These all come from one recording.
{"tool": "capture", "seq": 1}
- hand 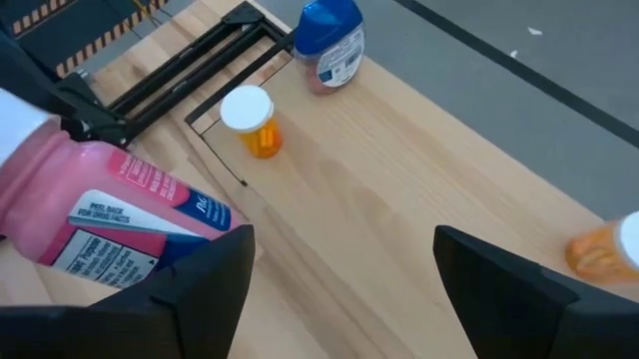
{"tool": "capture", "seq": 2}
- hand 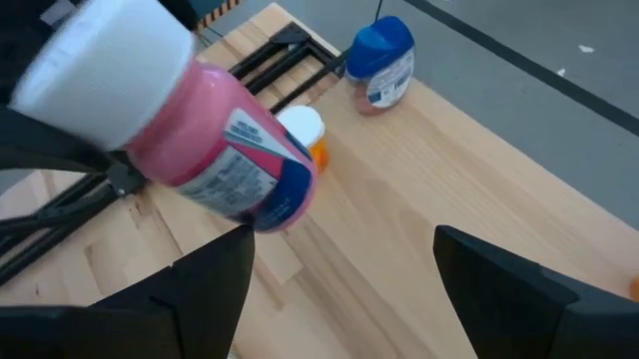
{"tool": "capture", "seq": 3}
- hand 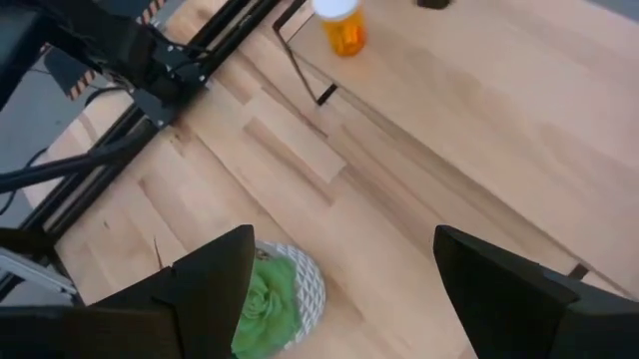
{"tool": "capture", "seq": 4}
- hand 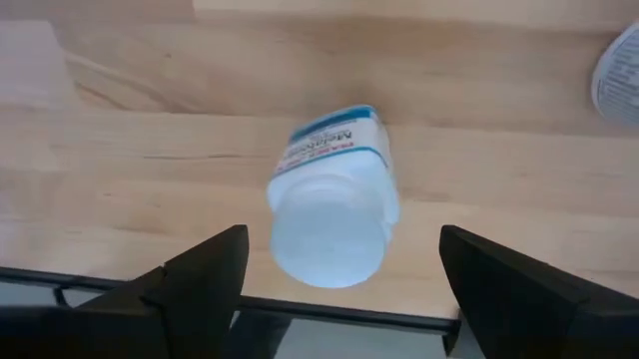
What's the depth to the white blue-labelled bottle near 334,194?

10.0 cm.

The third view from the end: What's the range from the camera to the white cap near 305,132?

29.0 cm.

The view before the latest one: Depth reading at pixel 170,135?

58.2 cm.

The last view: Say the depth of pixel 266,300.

25.7 cm.

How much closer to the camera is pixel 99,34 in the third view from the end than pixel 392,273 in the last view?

15.8 cm.

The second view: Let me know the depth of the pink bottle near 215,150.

8.0 cm.

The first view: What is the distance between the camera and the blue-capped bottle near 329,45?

29.2 cm.

